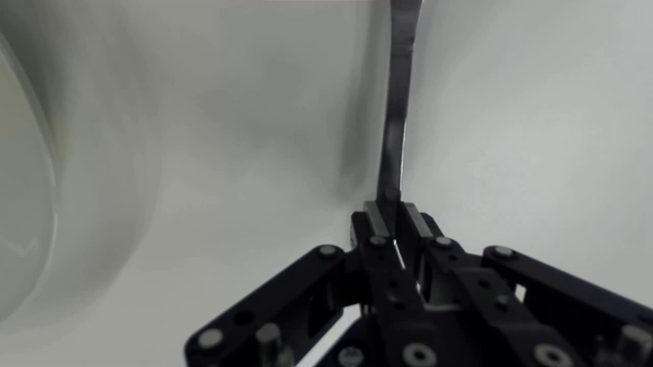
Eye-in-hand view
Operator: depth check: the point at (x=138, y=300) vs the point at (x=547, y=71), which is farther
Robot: the point at (x=138, y=300)
